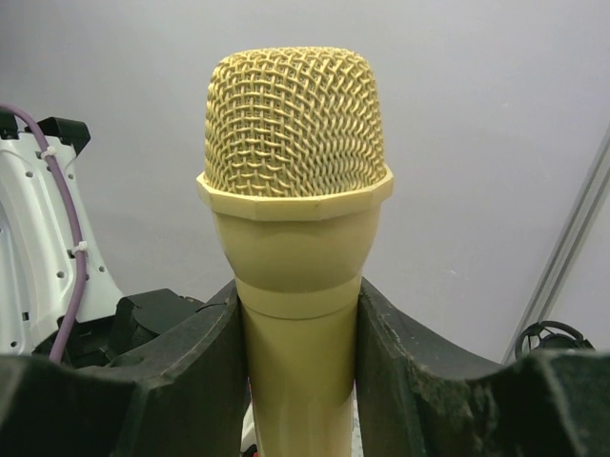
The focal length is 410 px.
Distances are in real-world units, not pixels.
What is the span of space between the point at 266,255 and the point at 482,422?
0.059m

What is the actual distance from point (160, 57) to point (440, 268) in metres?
0.591

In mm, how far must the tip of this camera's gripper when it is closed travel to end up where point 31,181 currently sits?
301

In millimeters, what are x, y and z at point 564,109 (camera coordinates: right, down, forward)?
(444, -203, 704)

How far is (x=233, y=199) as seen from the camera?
0.089 metres

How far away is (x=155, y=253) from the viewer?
27.36 inches

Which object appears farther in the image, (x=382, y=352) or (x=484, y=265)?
(x=484, y=265)

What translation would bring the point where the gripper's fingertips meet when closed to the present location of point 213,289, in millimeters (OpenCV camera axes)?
(-159, 88, 575)

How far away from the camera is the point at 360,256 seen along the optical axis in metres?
0.103

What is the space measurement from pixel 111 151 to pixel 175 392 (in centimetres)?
66.5

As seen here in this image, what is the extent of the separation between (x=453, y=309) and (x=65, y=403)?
0.821 metres

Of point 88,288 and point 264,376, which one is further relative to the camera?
point 88,288

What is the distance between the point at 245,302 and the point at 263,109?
5.1 cm

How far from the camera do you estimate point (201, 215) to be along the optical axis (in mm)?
687

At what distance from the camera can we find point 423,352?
7.8 cm

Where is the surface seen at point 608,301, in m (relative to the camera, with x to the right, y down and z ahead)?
(0.499, 0.120, 0.673)

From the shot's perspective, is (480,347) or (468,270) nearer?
(468,270)

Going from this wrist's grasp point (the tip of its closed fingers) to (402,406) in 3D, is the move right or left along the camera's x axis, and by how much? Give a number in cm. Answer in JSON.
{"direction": "right", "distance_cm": 1.7}

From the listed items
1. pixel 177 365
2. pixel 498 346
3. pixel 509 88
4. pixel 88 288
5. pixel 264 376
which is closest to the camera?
pixel 177 365

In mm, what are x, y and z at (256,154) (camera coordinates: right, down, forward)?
(-10, -16, 88)

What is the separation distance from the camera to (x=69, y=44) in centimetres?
60.0

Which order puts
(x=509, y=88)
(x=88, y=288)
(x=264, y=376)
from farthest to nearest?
(x=509, y=88)
(x=88, y=288)
(x=264, y=376)

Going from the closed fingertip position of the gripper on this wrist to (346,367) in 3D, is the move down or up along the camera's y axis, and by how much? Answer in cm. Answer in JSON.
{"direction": "down", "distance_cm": 2.1}

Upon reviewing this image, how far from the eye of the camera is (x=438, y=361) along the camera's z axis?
0.072 metres

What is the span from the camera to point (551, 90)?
0.693 metres

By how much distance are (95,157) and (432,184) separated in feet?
1.819

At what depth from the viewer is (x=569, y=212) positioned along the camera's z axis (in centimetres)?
75.8
